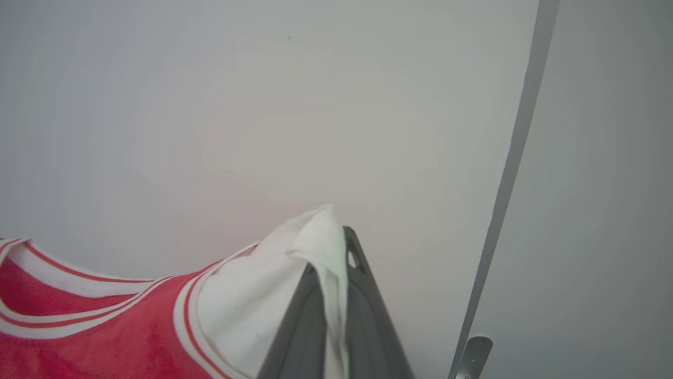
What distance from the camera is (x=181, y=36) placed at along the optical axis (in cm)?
35.3

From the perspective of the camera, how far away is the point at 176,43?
0.354 metres

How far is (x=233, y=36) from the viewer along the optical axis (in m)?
0.349

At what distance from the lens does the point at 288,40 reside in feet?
1.129
